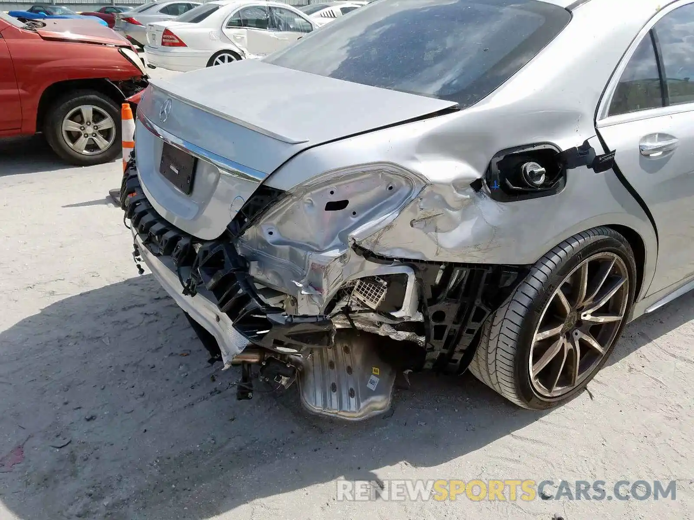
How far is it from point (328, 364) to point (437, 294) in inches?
26.9

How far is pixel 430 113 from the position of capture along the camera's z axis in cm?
214

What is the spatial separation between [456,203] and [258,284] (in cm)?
78

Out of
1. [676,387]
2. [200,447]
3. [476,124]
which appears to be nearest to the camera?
[476,124]

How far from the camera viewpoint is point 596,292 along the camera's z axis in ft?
8.87

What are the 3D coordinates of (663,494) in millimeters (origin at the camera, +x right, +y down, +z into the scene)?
(1332, 987, 2441)

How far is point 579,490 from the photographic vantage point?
243 centimetres

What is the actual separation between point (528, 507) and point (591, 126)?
5.18 feet

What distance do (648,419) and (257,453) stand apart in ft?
6.19

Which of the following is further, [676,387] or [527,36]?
[676,387]

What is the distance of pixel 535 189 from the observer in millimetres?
2215

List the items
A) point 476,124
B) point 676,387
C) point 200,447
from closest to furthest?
point 476,124, point 200,447, point 676,387

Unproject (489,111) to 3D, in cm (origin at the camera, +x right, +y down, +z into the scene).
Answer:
(53, -56, 218)

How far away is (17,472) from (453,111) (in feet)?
7.41

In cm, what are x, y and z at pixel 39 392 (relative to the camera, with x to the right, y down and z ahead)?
(-148, 64, 280)

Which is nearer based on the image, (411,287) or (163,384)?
(411,287)

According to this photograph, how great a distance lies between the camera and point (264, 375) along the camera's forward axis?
2.34 meters

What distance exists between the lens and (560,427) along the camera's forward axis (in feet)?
9.09

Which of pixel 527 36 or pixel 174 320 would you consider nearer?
pixel 527 36

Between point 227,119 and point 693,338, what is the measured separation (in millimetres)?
3013

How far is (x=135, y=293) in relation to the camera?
3.69 meters

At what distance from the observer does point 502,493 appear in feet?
7.90

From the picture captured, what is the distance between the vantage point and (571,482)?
247 cm
